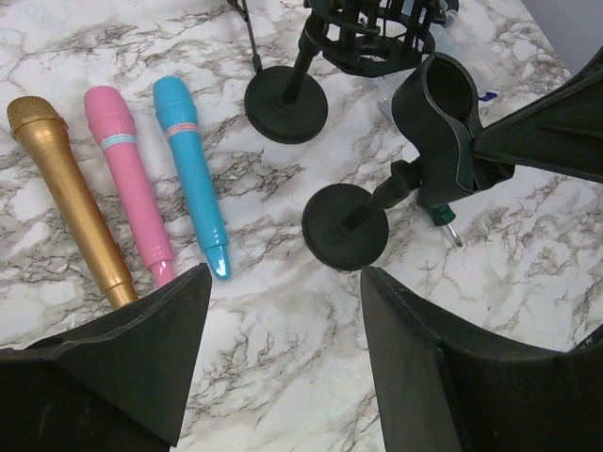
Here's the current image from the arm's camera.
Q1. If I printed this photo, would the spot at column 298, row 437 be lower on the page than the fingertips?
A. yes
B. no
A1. A. yes

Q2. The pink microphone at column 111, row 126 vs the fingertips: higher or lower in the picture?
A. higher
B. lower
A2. A. higher

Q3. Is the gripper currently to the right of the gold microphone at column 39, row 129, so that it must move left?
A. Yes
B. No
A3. A. Yes

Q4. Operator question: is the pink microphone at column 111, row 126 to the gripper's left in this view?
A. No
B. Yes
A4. B. Yes

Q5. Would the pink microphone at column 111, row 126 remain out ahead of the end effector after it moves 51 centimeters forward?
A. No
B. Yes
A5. A. No

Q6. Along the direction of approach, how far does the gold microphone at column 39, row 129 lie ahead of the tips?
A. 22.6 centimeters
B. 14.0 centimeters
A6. A. 22.6 centimeters

